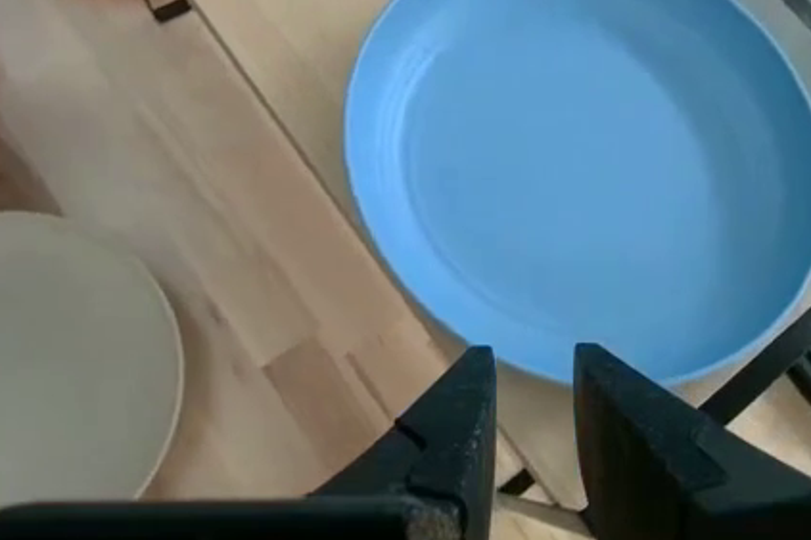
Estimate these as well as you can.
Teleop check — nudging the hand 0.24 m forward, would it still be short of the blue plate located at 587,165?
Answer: No
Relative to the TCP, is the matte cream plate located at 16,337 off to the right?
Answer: No
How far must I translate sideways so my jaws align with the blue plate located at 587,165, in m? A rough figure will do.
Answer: That's 0.03 m to the right.
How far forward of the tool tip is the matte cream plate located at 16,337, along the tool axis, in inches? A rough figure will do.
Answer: 9 in from the fingertips.
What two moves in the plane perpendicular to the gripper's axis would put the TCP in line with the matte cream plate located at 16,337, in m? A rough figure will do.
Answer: You'd move 0.28 m to the left and 0.11 m down.
